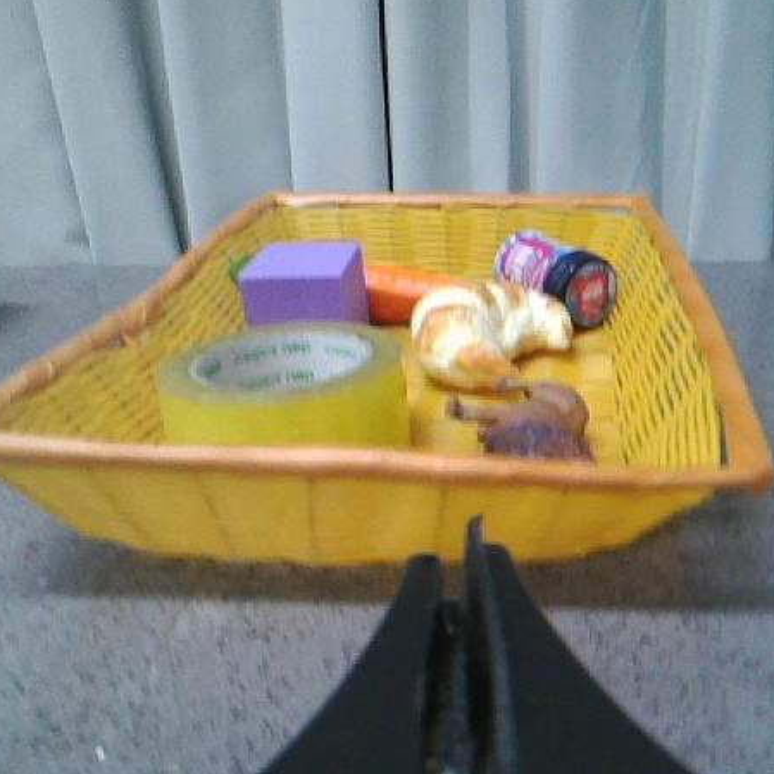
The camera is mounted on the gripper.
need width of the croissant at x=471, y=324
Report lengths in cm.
9.6 centimetres wide.

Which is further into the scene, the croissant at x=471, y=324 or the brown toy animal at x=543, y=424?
The croissant, I'd say.

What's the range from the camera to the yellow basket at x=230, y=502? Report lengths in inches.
I'd say 11.7 inches.

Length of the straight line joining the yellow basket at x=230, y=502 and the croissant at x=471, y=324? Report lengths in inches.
About 8.0 inches apart.

